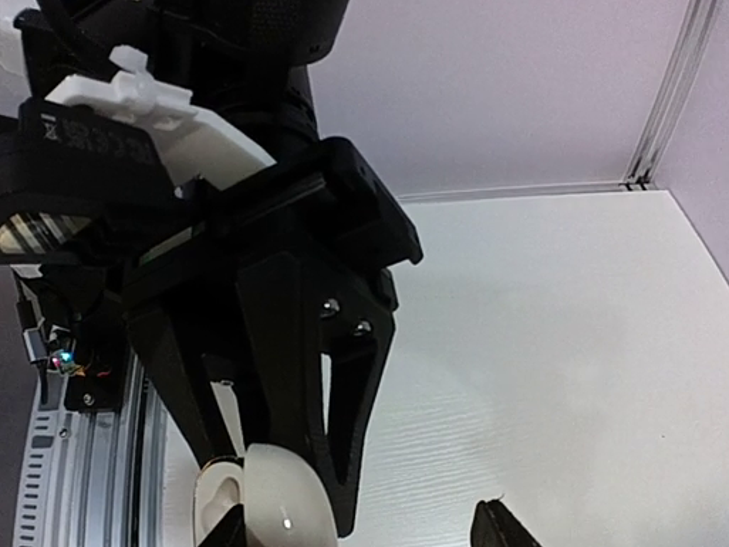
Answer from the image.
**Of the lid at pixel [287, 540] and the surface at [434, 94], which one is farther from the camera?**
The surface at [434, 94]

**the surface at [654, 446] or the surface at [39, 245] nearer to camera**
The surface at [39, 245]

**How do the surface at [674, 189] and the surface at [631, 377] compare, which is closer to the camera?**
The surface at [631, 377]

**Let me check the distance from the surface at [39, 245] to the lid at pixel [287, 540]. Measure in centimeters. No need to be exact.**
Roughly 8 cm

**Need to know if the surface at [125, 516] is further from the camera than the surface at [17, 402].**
No

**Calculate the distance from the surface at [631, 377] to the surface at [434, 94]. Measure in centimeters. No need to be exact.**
Roughly 40 cm

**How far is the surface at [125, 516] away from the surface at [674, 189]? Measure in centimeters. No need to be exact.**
Roughly 82 cm

